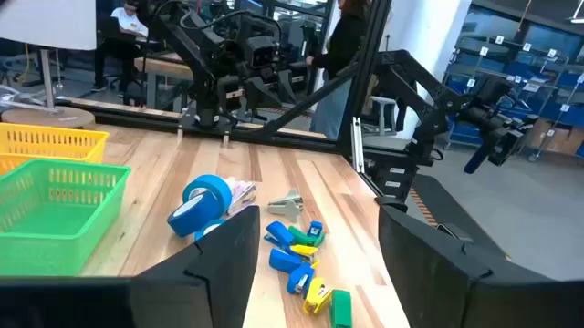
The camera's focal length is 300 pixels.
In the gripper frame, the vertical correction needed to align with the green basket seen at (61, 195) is 106 mm down.
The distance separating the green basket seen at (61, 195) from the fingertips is 402 mm.
